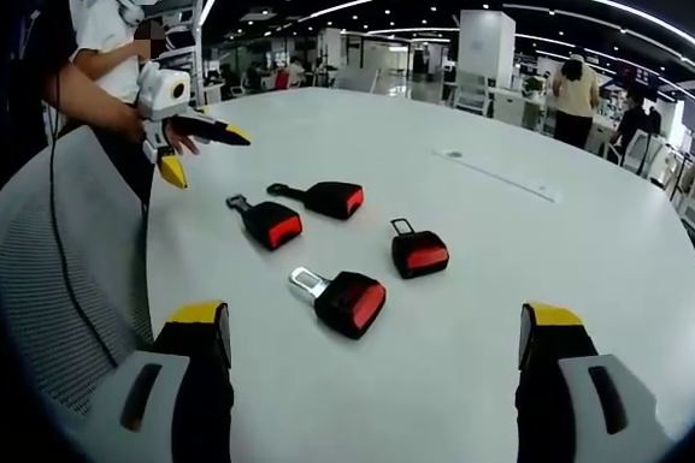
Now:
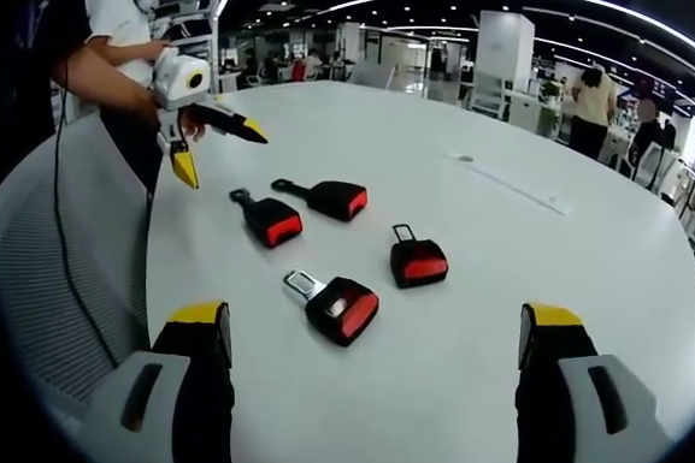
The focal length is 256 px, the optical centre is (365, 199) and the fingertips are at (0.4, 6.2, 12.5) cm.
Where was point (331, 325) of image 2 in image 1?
[342, 318]
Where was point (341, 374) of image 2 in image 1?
[347, 370]
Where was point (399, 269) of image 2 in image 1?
[401, 261]
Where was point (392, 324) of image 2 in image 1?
[398, 315]
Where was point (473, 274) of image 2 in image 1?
[473, 263]
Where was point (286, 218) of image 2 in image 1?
[284, 219]
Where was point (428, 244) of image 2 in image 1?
[427, 235]
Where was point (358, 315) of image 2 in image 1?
[368, 306]
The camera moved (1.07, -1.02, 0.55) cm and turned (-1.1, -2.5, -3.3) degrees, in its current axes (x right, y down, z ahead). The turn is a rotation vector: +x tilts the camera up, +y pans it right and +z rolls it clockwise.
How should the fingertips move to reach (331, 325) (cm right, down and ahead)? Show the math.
Match in image 1: (342, 318)
Lens distortion: small
Corrected for the turn = (342, 318) rotated by (1.1, 2.5, 3.3) degrees = (347, 310)
Shift in x = 347 − 331 = 16 px
Pixels from centre = 347 − 365 = -18 px
Depth = (focal length × move right − pixels from centre × move ahead) / shift = (256 × 1.07 − (-18) × 0.55) / 16 = (273.92 − (-9.9)) / 16 = 283.82 / 16 = 17.7 cm
Right of the camera ≈ -2.6 cm
Down from the camera ≈ 9.5 cm
From the fingertips = (right, down, depth) − fingertips = (-2.6, 9.5, 17.7) − (0.4, 6.2, 12.5) = (-3.0, 3.3, 5.2) cm
Is that point where the fingertips would close? no
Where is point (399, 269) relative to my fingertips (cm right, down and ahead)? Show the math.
Match in image 1: (401, 261)
Lens distortion: small
Corrected for the turn = (401, 261) rotated by (1.1, 2.5, 3.3) degrees = (409, 259)
Shift in x = 409 − 399 = 10 px
Pixels from centre = 409 − 365 = 44 px
Depth = (focal length × move right − pixels from centre × move ahead) / shift = (256 × 1.07 − 44 × 0.55) / 10 = (273.92 − 24.2) / 10 = 249.72 / 10 = 25.0 cm
Right of the camera ≈ 3.4 cm
Down from the camera ≈ 7.1 cm
From the fingertips = (right, down, depth) − fingertips = (3.4, 7.1, 25.0) − (0.4, 6.2, 12.5) = (3.0, 0.9, 12.5) cm
Is that point where the fingertips would close? no
